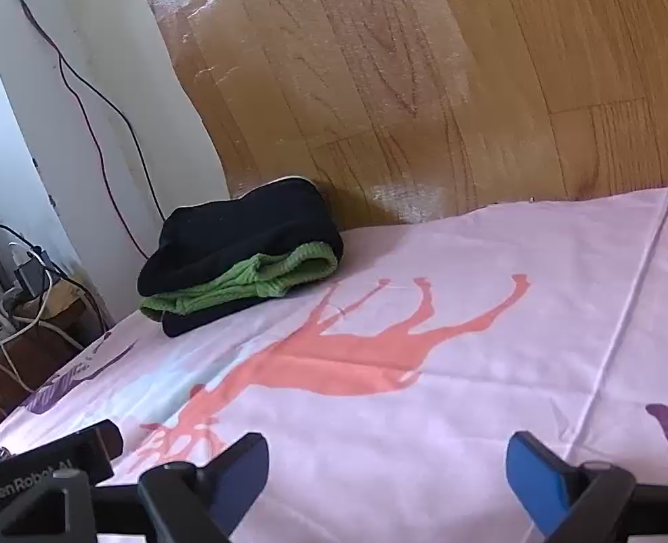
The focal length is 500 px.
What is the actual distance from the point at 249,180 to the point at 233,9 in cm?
18.5

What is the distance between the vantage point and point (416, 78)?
37.0cm

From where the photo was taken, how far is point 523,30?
0.30 m

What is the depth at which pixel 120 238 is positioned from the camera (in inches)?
26.80

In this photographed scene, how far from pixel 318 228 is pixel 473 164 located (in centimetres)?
12.5

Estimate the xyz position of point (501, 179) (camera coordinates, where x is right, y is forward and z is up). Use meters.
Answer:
(0.119, 0.351, 0.069)

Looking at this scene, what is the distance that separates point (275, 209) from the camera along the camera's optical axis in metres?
0.42

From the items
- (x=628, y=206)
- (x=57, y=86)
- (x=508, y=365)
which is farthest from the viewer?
(x=57, y=86)

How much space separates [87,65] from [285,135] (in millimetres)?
367

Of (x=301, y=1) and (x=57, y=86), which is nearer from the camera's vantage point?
(x=301, y=1)

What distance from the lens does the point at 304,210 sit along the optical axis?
40.6 centimetres

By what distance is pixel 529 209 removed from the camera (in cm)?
32.6

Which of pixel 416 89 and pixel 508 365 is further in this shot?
pixel 416 89

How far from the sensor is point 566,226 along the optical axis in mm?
283

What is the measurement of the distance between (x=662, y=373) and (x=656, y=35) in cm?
22.8

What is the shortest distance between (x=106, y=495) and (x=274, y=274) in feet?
0.90

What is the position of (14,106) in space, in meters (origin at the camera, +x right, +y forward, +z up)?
(-0.410, 0.529, 0.222)

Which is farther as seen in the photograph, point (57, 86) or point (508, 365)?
point (57, 86)

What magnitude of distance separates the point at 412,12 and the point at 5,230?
0.76 m

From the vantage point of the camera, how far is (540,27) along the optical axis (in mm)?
297

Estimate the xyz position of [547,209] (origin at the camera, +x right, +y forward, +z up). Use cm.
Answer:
(14.0, 31.6, 4.4)

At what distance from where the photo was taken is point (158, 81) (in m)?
0.59

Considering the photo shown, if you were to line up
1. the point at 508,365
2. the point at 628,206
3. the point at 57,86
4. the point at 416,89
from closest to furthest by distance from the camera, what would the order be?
the point at 508,365
the point at 628,206
the point at 416,89
the point at 57,86
